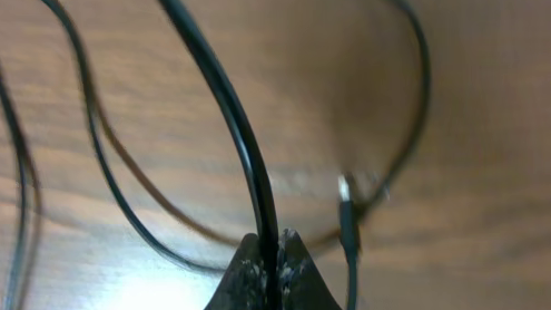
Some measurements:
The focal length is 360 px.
the spot at (117, 86) camera range ... 22.0 centimetres
3D dist the spot at (171, 246) to the spot at (395, 42) ... 18.6 centimetres
lens-to-spot at (435, 113) distance ... 22.4 centimetres
depth at the spot at (167, 307) ... 21.9 centimetres
